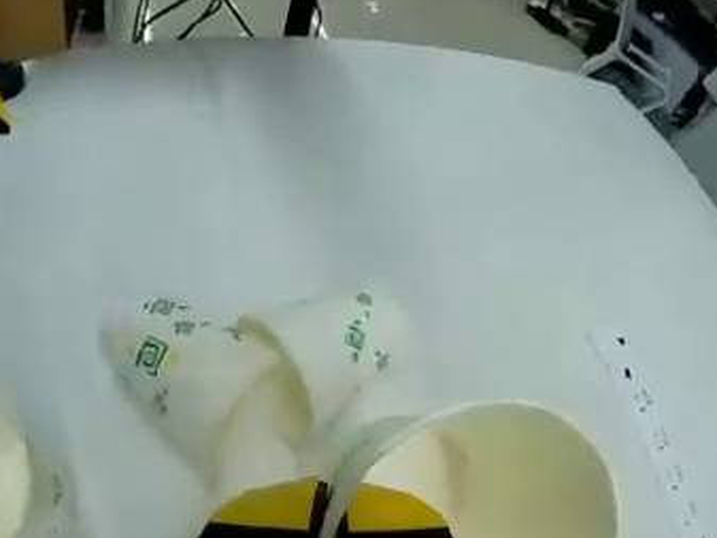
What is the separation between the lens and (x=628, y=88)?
163.2 centimetres

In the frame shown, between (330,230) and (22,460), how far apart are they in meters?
0.266

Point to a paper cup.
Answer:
(494, 505)

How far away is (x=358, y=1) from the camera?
2412mm

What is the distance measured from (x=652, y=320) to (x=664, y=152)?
0.533 metres

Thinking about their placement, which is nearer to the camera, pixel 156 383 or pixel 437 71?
pixel 156 383

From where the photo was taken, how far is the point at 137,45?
425 millimetres

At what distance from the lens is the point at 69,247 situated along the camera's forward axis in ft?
0.878

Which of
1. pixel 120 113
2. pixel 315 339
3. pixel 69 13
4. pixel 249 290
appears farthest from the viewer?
pixel 69 13

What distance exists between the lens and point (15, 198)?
0.274 metres

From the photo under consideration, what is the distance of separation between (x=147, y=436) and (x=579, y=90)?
2.857 feet

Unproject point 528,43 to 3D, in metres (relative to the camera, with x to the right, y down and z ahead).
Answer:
(1.305, -1.674, 2.880)

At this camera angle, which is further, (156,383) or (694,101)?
(694,101)

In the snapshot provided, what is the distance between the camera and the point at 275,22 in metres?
1.957

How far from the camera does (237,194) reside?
0.338 metres

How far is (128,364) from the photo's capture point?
0.193 metres

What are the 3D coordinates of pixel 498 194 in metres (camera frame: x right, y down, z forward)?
(0.145, -0.076, 0.441)

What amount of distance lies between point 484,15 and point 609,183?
10.095ft
